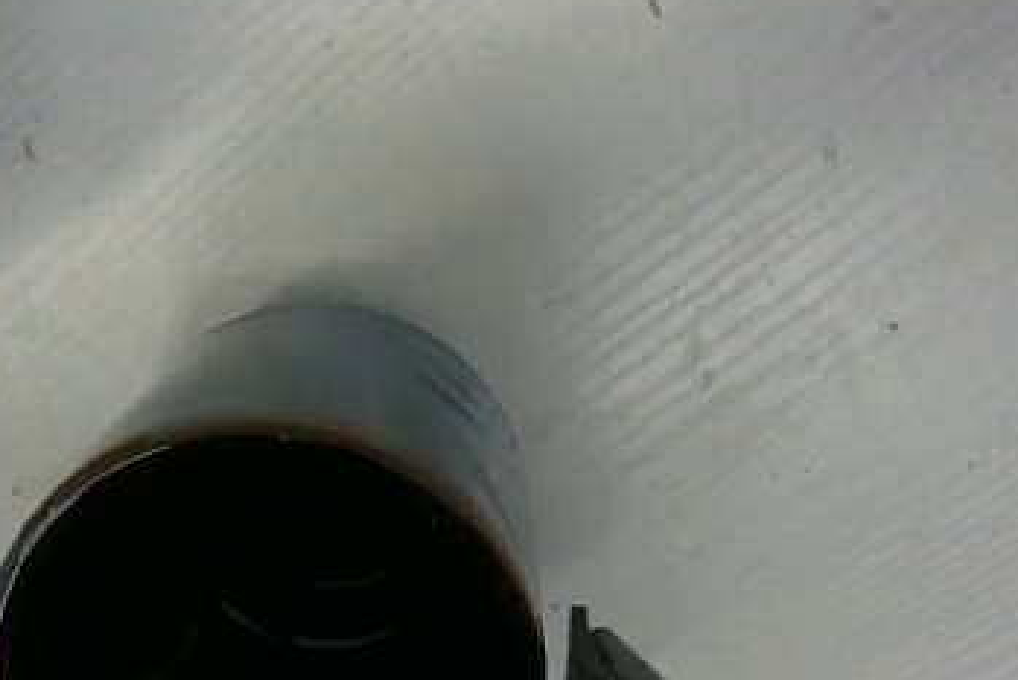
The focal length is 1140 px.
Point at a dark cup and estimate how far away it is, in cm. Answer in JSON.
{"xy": [298, 526], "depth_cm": 18.5}
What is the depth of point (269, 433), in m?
0.120
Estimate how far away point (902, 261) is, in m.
0.186
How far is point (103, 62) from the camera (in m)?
0.177
